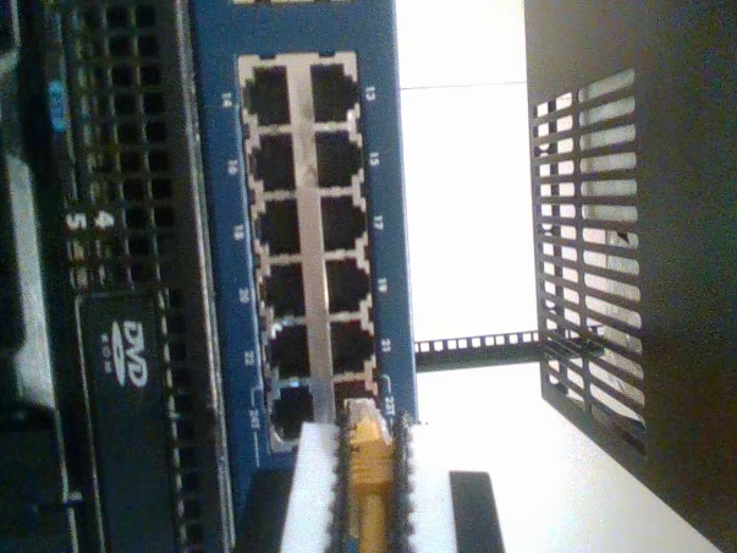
Camera-to-point (66, 211) range? Measure in centimetres. Reply in plain English. Answer: It's about 15.1 cm away.
Figure out whether point (616, 393) or point (235, 165) is nearer the camera. Reply in plain English. Answer: Point (235, 165), it seems.
In the actual world, point (637, 165) is how far from point (616, 393)? Measure in centimetres. Reply in plain English. Answer: Close to 13.9 cm.
What's the distance from my viewpoint to point (732, 334)? Measure in centimetres. Reply in plain English. Answer: I'd say 31.8 cm.
